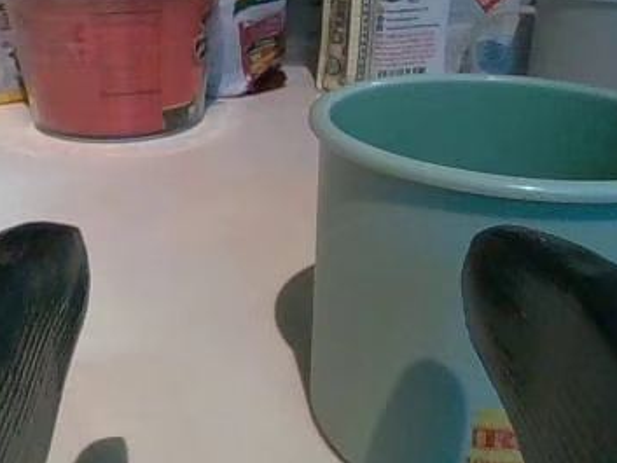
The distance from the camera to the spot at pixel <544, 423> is 9 centimetres.
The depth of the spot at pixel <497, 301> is 10 centimetres.
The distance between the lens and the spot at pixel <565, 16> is 38 centimetres.
